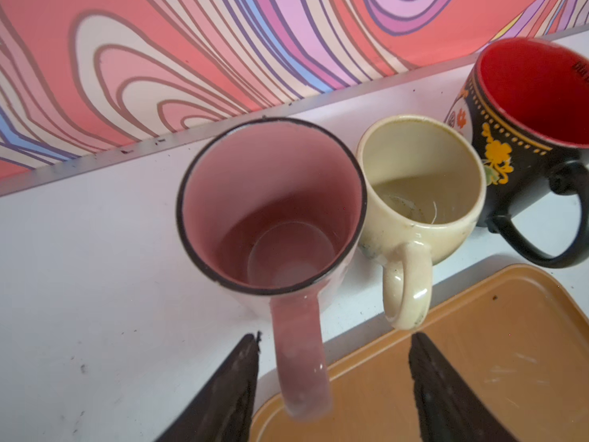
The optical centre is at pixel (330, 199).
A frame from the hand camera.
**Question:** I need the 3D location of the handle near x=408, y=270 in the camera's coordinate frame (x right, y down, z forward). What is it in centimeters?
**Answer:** (4.2, 3.9, 15.4)

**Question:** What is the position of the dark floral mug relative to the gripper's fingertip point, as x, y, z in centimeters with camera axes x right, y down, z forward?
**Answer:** (17.3, -11.8, 12.9)

